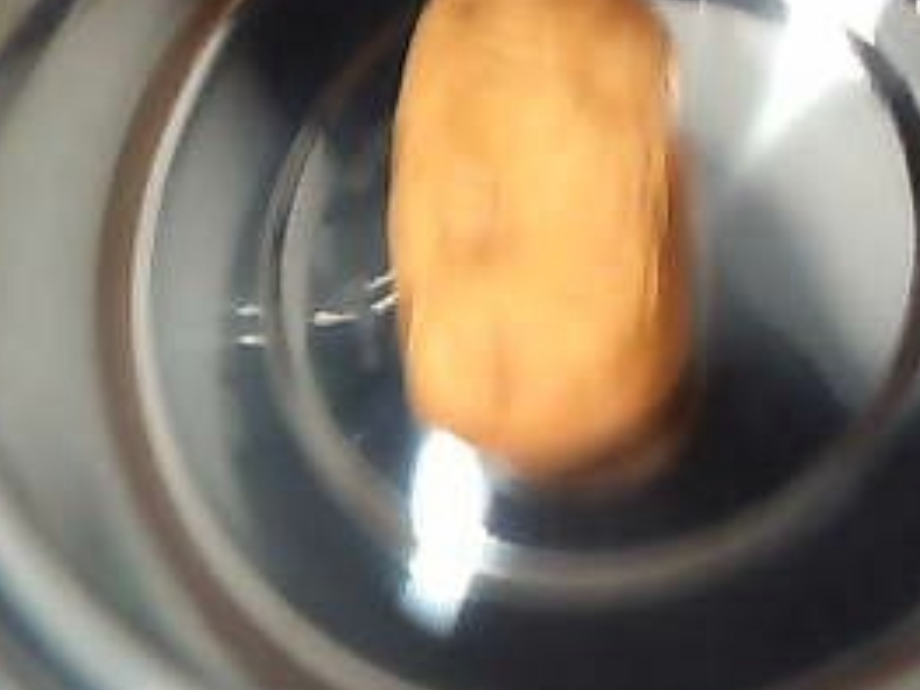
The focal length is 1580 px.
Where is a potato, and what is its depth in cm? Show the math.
Position in the image: (540, 243)
Opposite edges: (388, 226), (678, 204)
Apparent span = sqrt((678 - 388)^2 + (226 - 204)^2) = 291 px
Actual span ≈ 4.9 cm
Depth = focal length * actual span / apparent span = 1580 * 4.9 / 291 = 26.6 cm
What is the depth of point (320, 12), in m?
0.331
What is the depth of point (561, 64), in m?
0.266
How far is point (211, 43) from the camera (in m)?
0.325
